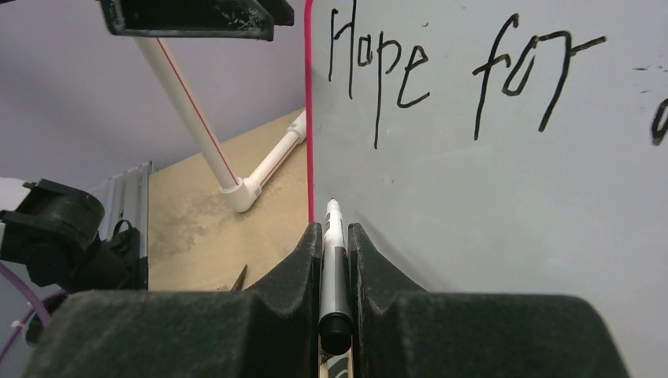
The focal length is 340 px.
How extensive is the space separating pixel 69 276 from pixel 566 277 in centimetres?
45.8

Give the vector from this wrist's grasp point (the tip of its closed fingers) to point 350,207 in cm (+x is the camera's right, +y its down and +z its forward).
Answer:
(1.0, -1.5, 13.3)

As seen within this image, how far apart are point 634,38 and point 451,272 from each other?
0.155m

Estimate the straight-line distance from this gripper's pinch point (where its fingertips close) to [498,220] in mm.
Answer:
105

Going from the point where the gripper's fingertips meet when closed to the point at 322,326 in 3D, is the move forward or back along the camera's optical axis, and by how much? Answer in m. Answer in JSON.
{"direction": "back", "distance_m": 0.057}

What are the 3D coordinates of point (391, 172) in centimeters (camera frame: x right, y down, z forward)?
(3.6, -1.5, 24.0)

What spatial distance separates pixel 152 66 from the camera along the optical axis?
345 mm

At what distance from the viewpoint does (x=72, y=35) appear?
511 mm

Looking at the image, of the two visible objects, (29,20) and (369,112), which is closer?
(369,112)

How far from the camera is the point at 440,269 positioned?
0.773ft

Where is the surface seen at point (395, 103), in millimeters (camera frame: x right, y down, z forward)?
(35, -58, 221)

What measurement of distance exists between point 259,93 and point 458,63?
546 millimetres

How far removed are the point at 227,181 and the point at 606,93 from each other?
407 mm

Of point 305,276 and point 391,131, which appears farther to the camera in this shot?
point 391,131

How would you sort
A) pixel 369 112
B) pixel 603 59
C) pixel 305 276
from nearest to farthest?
pixel 305 276, pixel 603 59, pixel 369 112

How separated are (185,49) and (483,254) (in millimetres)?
582

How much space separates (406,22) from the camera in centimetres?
19.9

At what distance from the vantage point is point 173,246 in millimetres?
481

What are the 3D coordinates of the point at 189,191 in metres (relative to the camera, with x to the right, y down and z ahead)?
(-0.252, -0.004, 0.569)

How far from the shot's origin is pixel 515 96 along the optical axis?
0.560ft

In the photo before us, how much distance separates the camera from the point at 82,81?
54.7 cm

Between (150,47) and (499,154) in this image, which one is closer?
(499,154)

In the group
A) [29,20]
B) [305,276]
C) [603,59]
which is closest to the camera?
[305,276]

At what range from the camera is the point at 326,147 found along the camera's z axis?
27.8cm

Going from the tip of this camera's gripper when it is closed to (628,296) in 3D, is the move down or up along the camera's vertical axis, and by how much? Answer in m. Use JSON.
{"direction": "down", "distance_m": 0.023}

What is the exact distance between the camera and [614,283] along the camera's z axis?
0.164 m
